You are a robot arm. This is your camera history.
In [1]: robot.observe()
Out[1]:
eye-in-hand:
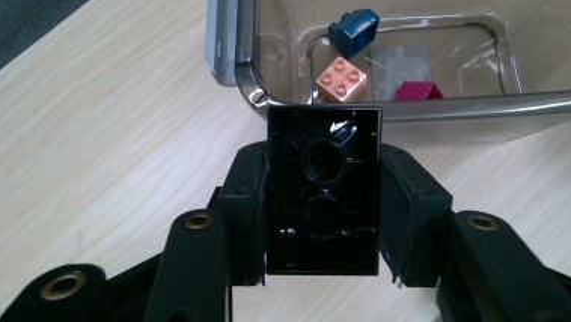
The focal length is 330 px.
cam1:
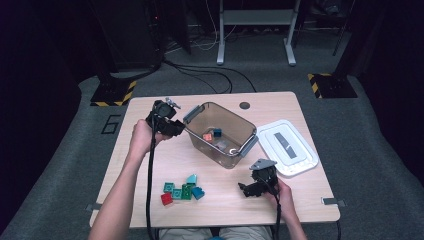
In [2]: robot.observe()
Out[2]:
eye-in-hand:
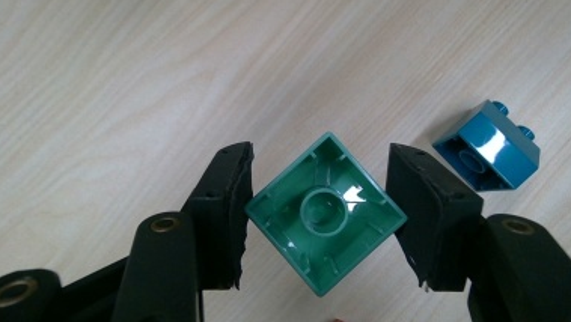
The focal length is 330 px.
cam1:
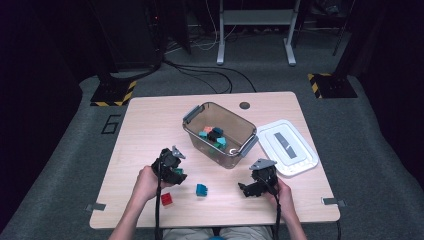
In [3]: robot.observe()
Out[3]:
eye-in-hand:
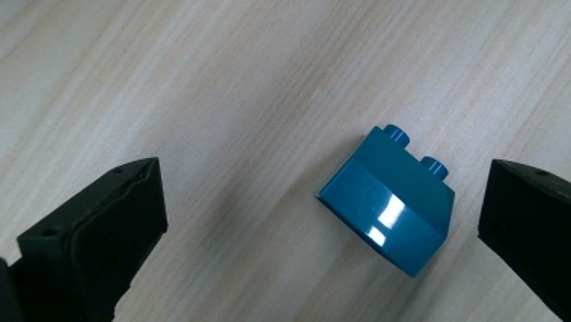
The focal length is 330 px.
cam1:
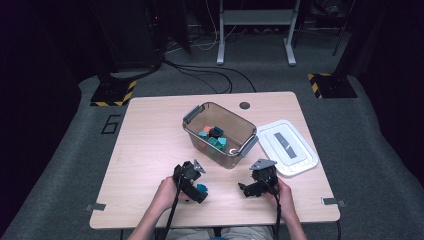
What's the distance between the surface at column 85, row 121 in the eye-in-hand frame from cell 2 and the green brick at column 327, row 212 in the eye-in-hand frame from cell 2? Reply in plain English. About 0.158 metres.
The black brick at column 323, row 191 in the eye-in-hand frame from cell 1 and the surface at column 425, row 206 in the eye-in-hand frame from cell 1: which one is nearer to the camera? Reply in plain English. That would be the surface at column 425, row 206 in the eye-in-hand frame from cell 1.
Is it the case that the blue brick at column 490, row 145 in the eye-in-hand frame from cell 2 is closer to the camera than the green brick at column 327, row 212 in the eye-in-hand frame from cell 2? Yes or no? no
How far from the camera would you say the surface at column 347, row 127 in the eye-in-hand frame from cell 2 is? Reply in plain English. Around 0.169 metres.
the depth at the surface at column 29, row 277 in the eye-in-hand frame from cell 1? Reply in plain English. That's 0.299 metres.
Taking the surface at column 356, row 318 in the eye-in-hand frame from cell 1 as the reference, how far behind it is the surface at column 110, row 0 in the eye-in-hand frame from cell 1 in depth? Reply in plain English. by 0.107 metres
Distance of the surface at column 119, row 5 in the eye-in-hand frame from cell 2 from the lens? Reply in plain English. 0.191 metres.
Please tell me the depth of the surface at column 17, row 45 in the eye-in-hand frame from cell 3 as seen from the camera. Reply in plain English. About 0.126 metres.
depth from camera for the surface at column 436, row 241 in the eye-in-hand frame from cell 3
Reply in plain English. Estimated at 0.081 metres.
